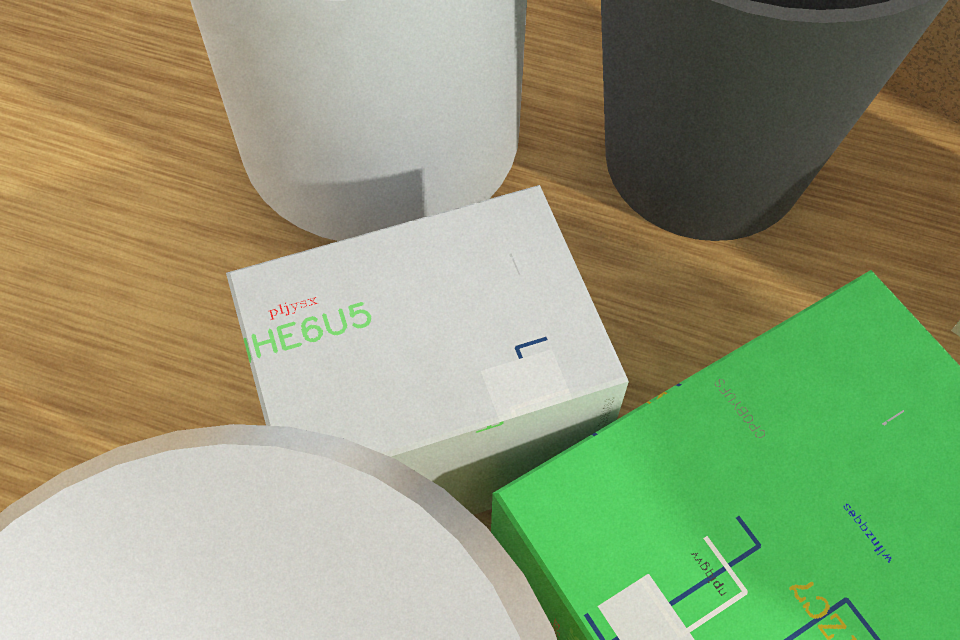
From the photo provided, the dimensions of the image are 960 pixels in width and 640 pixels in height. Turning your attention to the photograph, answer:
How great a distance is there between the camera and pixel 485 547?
4.30 inches

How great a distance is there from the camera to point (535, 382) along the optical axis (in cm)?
18.4

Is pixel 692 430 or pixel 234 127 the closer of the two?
pixel 692 430

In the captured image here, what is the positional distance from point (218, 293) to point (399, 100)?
7.4cm

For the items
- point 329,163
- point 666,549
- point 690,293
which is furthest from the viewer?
point 690,293

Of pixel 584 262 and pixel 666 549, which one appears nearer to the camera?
pixel 666 549

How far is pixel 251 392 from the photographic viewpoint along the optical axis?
0.24 m

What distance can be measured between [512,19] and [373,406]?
8.6 centimetres

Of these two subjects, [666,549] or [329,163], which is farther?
[329,163]

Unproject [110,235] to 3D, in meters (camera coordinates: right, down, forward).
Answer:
(-0.091, -0.021, 0.256)

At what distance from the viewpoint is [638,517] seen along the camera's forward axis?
0.18m

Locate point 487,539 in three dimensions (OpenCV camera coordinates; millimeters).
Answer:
(1, 23, 111)

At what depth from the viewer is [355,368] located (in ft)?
0.61

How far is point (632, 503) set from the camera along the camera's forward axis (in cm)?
18.4

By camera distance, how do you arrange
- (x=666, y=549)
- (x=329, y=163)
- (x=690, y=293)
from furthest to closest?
(x=690, y=293) → (x=329, y=163) → (x=666, y=549)

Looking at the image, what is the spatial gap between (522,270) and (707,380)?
1.61 inches

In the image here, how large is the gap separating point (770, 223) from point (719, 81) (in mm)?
68

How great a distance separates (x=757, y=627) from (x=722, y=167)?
98mm

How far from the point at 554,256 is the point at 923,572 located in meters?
0.09

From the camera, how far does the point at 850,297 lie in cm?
20.5

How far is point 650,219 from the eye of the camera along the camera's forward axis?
0.26 metres

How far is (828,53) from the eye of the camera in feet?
0.60

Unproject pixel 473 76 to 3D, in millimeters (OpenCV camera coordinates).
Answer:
(-1, -49, 210)
